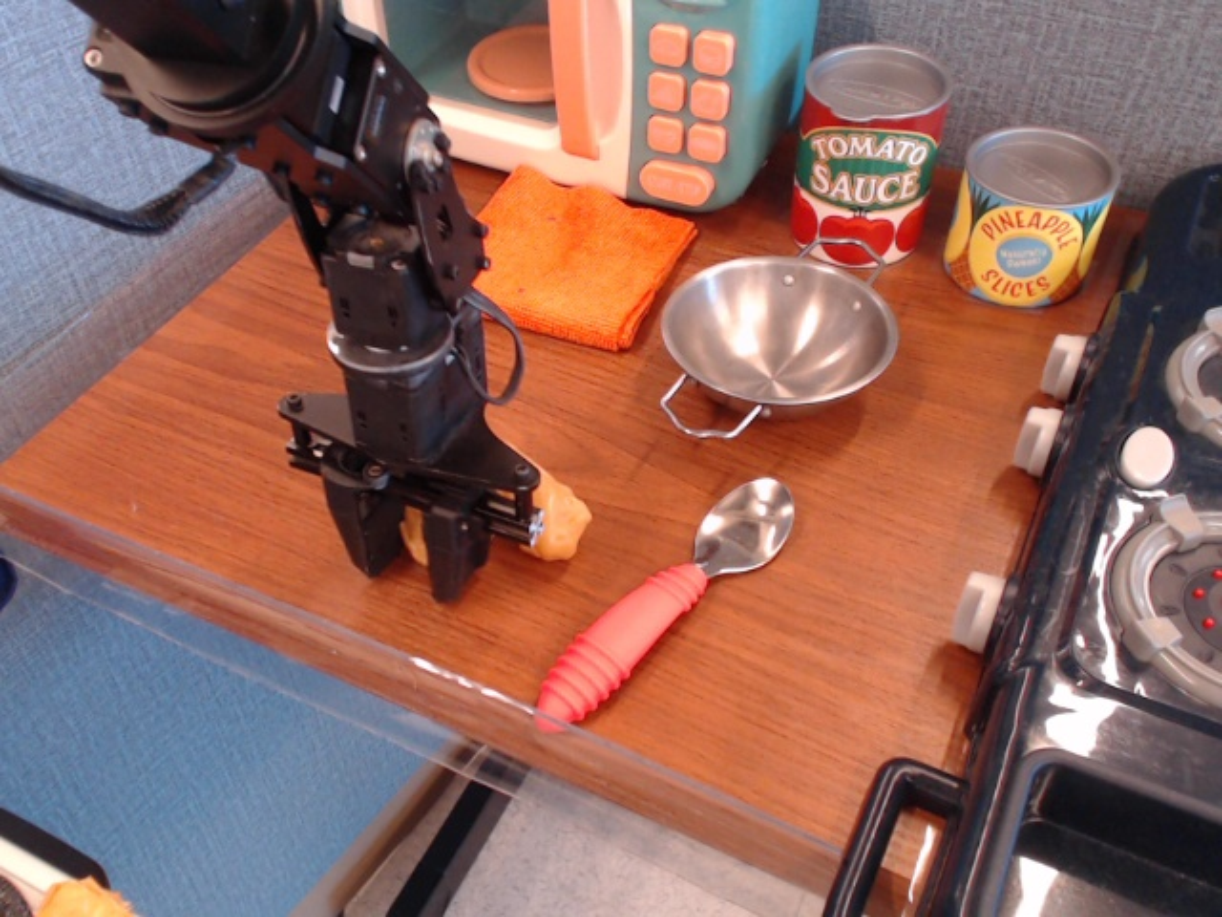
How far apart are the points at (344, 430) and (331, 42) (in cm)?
15.5
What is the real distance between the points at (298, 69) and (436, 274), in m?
0.101
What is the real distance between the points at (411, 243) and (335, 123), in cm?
5.8
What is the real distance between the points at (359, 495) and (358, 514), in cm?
0.8
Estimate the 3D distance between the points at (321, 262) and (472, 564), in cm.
13.2
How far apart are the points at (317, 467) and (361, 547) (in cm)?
3.4
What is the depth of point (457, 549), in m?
0.402
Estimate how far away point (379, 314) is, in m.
0.353
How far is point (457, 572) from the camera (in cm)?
41.1
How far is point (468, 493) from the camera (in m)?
0.395
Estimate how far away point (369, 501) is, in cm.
42.2
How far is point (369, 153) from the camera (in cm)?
29.6
